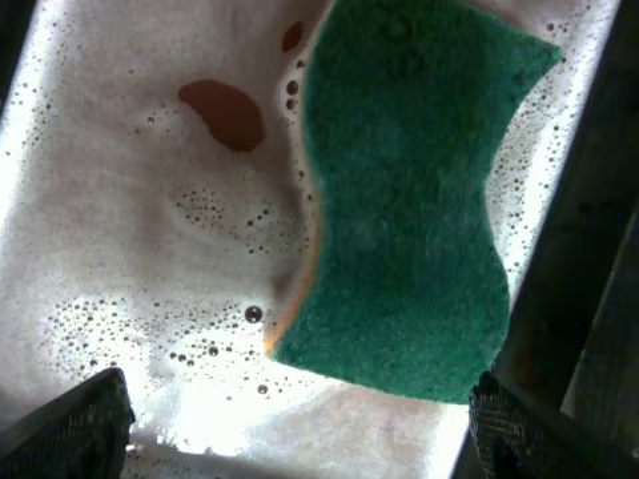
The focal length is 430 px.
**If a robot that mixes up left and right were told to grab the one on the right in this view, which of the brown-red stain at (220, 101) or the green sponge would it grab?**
the brown-red stain

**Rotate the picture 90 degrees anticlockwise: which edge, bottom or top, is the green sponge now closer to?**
top

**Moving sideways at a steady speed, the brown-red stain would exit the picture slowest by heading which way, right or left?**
right

